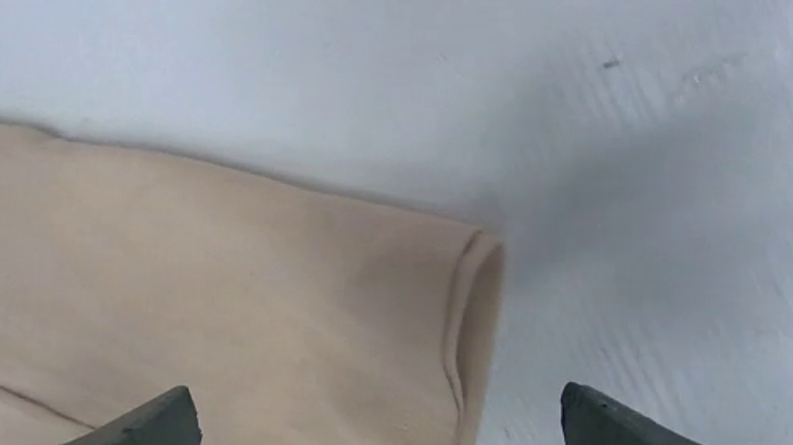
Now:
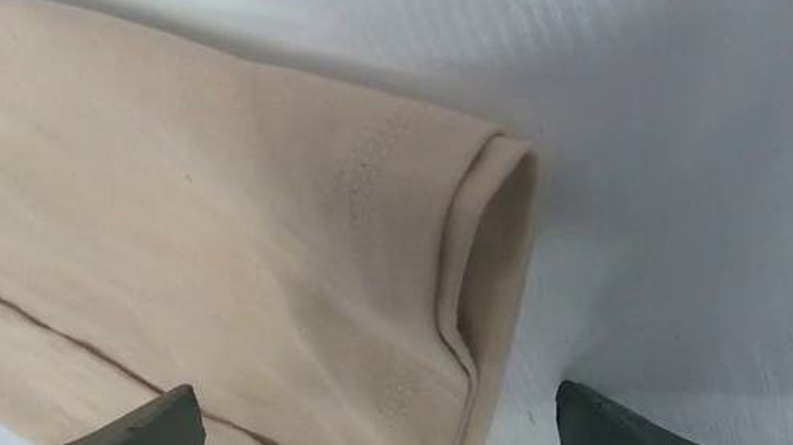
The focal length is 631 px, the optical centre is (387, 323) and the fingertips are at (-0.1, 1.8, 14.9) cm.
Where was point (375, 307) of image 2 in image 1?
[392, 359]
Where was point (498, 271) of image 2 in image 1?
[480, 330]
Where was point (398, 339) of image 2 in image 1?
[408, 384]
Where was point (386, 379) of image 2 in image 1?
[394, 421]
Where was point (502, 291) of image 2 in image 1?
[481, 345]
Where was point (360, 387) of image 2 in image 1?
[372, 432]
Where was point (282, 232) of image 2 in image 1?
[320, 309]
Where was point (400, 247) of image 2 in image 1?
[423, 300]
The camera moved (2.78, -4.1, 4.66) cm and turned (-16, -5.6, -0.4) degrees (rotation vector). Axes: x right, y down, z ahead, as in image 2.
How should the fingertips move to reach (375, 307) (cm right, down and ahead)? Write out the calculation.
Same point in image 1: (392, 359)
Lens distortion: small
Corrected for the turn = (392, 359) rotated by (16, 5.6, 0.4) degrees = (456, 180)
Shift in y = 180 − 307 = -127 px
Pixels from centre = 180 − 323 = -143 px
Depth = (focal length × move down − pixels from centre × move ahead) / shift = (631 × (-4.1) − (-143) × 4.66) / (-127) = (-2587.1 − (-666.38)) / (-127) = -1920.72 / (-127) = 15.1 cm
Right of the camera = (x − centre x) × depth / focal length = (375 − 387) × 15.1 / 631 = -0.3 cm
Down from the camera = (y − centre y) × depth / focal length = (307 − 323) × 15.1 / 631 = -0.4 cm
From the fingertips = (right, down, depth) − fingertips = (-0.3, -0.4, 15.1) − (-0.1, 1.8, 14.9) = (-0.2, -2.2, 0.2) cm
Is that point where the fingertips would close? no
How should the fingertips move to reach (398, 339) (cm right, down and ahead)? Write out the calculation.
Same point in image 1: (408, 384)
Lens distortion: small
Corrected for the turn = (408, 384) rotated by (16, 5.6, 0.4) degrees = (471, 206)
Shift in y = 206 − 339 = -133 px
Pixels from centre = 206 − 323 = -117 px
Depth = (focal length × move down − pixels from centre × move ahead) / shift = (631 × (-4.1) − (-117) × 4.66) / (-133) = (-2587.1 − (-545.22)) / (-133) = -2041.88 / (-133) = 15.4 cm
Right of the camera = (x − centre x) × depth / focal length = (398 − 387) × 15.4 / 631 = 0.3 cm
Down from the camera = (y − centre y) × depth / focal length = (339 − 323) × 15.4 / 631 = 0.4 cm
From the fingertips = (right, down, depth) − fingertips = (0.3, 0.4, 15.4) − (-0.1, 1.8, 14.9) = (0.4, -1.4, 0.5) cm
Is that point where the fingertips would close? maybe
